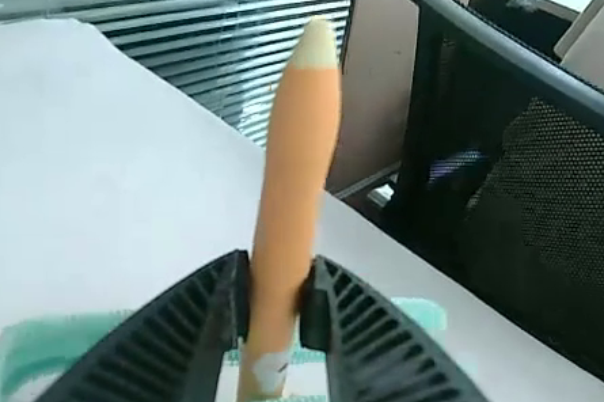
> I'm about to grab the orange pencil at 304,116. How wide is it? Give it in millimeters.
~13 mm
